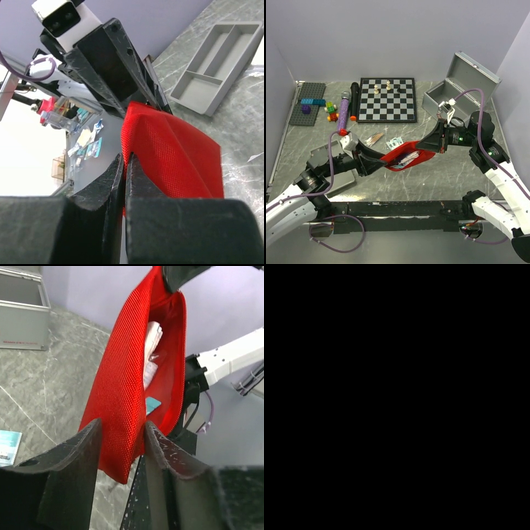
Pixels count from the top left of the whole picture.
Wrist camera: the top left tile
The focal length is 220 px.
[request] From this vantage point, how far off is the grey divided tray near (219, 62)?
[reply] That's 0.534 m.
[request] From this vantage point, how far off is the spot at (197, 91)?
[reply] That's 0.566 m.
[request] From this vantage point, how far off is the spot at (62, 67)?
[reply] That's 0.443 m.
[request] From this vantage point, how far off is the spot at (86, 116)?
[reply] That's 1.032 m.
[request] From this vantage point, how far off is the spot at (174, 173)?
[reply] That's 0.152 m.
